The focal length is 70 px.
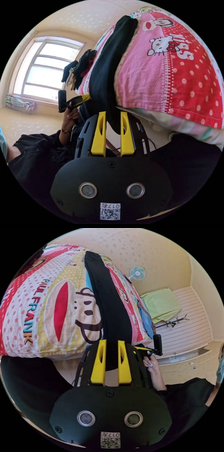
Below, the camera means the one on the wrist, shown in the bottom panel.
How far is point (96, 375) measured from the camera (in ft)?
0.218

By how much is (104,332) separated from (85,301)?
11.6 centimetres

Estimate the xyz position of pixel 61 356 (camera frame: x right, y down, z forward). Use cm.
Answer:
(-16.7, 4.6, 17.2)

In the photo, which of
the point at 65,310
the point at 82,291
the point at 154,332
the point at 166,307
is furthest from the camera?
the point at 166,307

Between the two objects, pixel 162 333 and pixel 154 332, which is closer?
pixel 154 332

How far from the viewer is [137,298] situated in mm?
994

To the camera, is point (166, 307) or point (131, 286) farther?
point (166, 307)

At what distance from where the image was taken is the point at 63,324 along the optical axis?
0.382 ft

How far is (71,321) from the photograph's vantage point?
0.130 m

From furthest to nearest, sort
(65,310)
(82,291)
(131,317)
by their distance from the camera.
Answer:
(131,317)
(82,291)
(65,310)

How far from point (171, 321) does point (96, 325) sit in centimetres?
278.6

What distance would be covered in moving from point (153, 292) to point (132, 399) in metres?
2.887

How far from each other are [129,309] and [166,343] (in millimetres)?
2530

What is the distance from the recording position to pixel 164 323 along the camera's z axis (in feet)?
6.290

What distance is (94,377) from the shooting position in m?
0.065

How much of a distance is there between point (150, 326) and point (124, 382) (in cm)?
91.7

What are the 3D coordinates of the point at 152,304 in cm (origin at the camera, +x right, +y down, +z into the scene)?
(135.3, -132.2, 180.3)

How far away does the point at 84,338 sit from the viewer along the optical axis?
0.159 m

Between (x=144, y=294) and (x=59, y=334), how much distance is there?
2.788m

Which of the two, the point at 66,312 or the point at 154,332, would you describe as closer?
the point at 66,312

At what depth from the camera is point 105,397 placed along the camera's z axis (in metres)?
0.043

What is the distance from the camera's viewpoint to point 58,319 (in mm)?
107

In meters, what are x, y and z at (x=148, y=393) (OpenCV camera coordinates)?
(0.032, 0.046, 0.044)
